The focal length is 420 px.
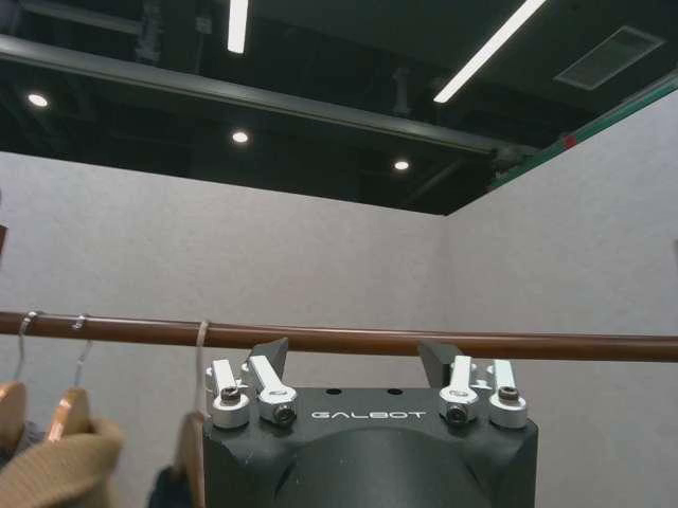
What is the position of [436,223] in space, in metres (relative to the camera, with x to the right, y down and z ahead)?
(0.591, -0.182, 2.374)

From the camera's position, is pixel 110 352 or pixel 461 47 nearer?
pixel 110 352

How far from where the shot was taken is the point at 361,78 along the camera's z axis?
4.371m

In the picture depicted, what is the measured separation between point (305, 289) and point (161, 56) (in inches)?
128.40

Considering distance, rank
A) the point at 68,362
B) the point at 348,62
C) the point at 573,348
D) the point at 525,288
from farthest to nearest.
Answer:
1. the point at 348,62
2. the point at 68,362
3. the point at 525,288
4. the point at 573,348

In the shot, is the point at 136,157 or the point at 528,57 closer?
the point at 528,57

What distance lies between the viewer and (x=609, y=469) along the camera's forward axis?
0.995 metres

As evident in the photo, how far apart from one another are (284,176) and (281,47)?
192.5 cm

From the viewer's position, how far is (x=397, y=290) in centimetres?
228.3

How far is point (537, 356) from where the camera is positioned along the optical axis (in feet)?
1.235

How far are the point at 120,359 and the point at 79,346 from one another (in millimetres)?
173

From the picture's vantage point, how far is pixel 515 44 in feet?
11.094

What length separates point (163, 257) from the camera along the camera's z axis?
1955 millimetres

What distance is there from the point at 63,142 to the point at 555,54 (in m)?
5.414

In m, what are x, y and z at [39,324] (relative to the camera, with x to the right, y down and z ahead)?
(-0.283, 0.067, 0.396)

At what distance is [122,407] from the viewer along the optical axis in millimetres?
1782

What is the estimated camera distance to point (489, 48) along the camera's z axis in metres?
3.103

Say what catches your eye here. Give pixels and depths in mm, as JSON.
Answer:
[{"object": "hook", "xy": [202, 333], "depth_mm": 391}, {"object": "rail", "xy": [571, 345], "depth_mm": 375}]
